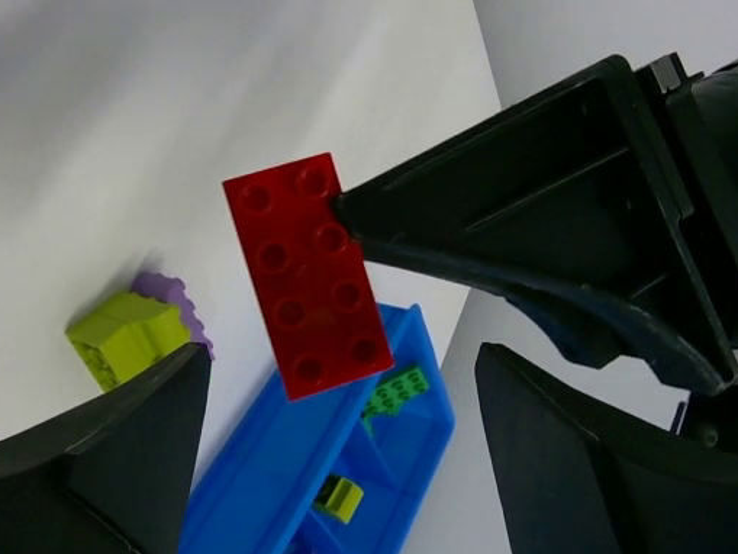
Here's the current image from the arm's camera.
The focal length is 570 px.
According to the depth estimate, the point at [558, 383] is 11.3 centimeters from the camera.
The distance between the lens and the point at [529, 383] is 11.1 centimeters.
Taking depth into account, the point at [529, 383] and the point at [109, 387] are 27.1 centimeters apart.
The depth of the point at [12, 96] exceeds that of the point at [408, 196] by 9.7 centimeters.
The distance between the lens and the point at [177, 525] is 12.1 centimeters.
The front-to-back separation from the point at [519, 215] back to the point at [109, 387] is 15.1 centimeters.
